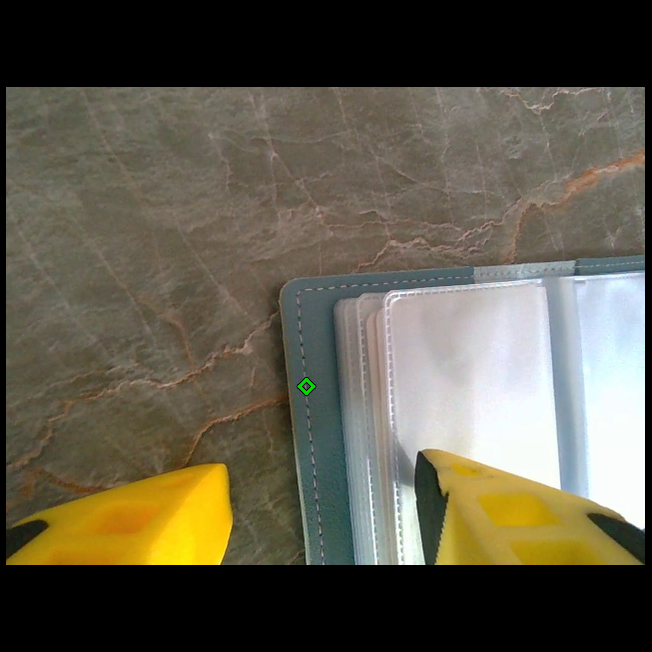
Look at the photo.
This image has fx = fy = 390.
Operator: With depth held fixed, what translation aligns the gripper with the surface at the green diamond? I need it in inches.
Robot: 0.2 left and 0.7 up
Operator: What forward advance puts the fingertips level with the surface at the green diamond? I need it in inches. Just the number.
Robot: 0.3
